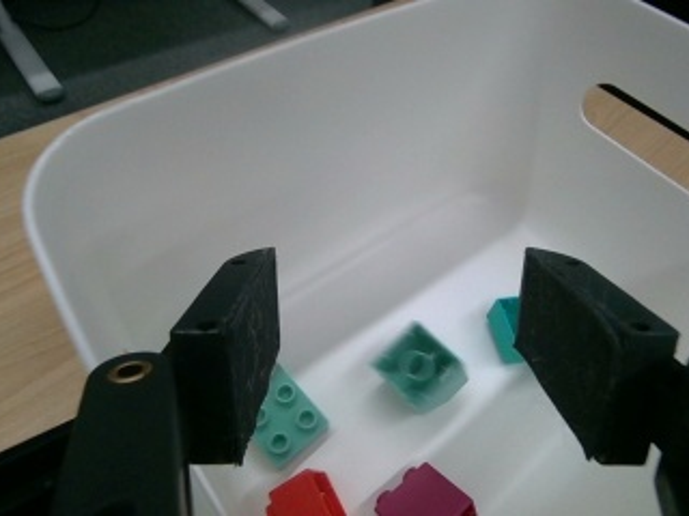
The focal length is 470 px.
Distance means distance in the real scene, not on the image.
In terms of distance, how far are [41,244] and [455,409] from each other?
0.652 feet

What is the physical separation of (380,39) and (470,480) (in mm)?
201

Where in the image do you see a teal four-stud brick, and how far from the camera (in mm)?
[287,420], 215 mm

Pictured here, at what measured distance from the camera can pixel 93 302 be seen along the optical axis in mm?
138

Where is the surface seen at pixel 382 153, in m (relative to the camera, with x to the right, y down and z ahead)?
(0.020, -0.054, 0.243)

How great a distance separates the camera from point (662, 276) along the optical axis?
0.832ft

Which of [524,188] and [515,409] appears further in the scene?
[524,188]

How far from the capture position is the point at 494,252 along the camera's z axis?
30.0 centimetres

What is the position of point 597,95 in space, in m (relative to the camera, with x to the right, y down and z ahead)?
(0.230, -0.148, 0.418)

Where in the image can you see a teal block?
[418,366]

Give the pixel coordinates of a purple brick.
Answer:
(429, 495)

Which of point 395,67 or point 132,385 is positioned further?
point 395,67

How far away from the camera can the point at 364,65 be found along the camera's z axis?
19.2 cm

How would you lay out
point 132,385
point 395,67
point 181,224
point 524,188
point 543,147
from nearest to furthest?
point 132,385 → point 181,224 → point 395,67 → point 543,147 → point 524,188

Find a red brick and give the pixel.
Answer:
[308,495]

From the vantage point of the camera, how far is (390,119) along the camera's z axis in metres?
0.227

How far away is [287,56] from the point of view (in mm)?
166

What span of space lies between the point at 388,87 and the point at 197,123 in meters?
0.093

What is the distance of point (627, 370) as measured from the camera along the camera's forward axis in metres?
0.069

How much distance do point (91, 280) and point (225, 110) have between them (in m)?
0.071

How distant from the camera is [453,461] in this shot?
0.223 meters
